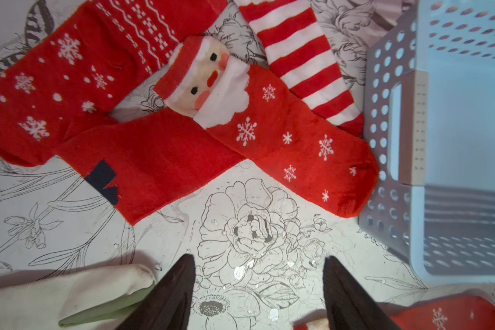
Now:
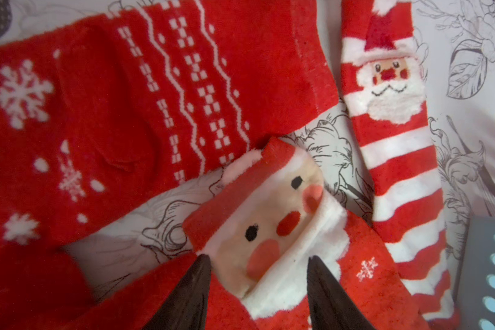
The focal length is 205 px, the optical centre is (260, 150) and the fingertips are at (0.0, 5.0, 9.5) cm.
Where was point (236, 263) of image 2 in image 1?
[188, 106]
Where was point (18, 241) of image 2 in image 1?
[89, 111]
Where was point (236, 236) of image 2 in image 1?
[185, 93]
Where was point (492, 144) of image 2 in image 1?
out of view
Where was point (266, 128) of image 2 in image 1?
[184, 30]
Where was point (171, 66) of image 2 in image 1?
[126, 15]
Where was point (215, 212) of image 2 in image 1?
[169, 82]
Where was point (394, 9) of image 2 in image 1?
out of view
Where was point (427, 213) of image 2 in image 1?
[313, 53]
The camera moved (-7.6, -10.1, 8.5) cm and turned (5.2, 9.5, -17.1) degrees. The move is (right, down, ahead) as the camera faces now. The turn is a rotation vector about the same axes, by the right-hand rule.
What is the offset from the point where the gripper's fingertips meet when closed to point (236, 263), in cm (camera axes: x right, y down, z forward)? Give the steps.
In image 1: (188, 106)
Lens distortion: small
Without the rotation = (188, 106) rotated by (-5.2, -9.5, 17.1) degrees = (164, 97)
Parallax in y = 97 - 263 = -166 px
Pixels from centre = 97 - 150 = -53 px
Depth = (focal length * move down - pixels from centre * move ahead) / parallax = (205 * (-10.1) - (-53) * 8.5) / (-166) = (-2070.5 - (-450.5)) / (-166) = -1620 / (-166) = 9.8 cm
Right of the camera ≈ -1.1 cm
Down from the camera ≈ 5.0 cm
From the fingertips = (right, down, depth) - fingertips = (-1.1, 5.0, 9.8) - (0.0, 5.0, 9.5) = (-1.1, 0.0, 0.3) cm
Is that point where the fingertips would close? yes
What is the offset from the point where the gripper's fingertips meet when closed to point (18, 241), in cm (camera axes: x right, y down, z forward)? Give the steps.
In image 1: (89, 111)
Lens distortion: small
Without the rotation = (89, 111) rotated by (-5.2, -9.5, 17.1) degrees = (48, 65)
Parallax in y = 65 - 241 = -176 px
Pixels from centre = 65 - 150 = -85 px
Depth = (focal length * move down - pixels from centre * move ahead) / parallax = (205 * (-10.1) - (-85) * 8.5) / (-176) = (-2070.5 - (-722.5)) / (-176) = -1348 / (-176) = 7.7 cm
Right of the camera ≈ -9.1 cm
Down from the camera ≈ 3.2 cm
From the fingertips = (right, down, depth) - fingertips = (-9.1, 3.2, 7.7) - (0.0, 5.0, 9.5) = (-9.1, -1.8, -1.8) cm
Is that point where the fingertips would close? no
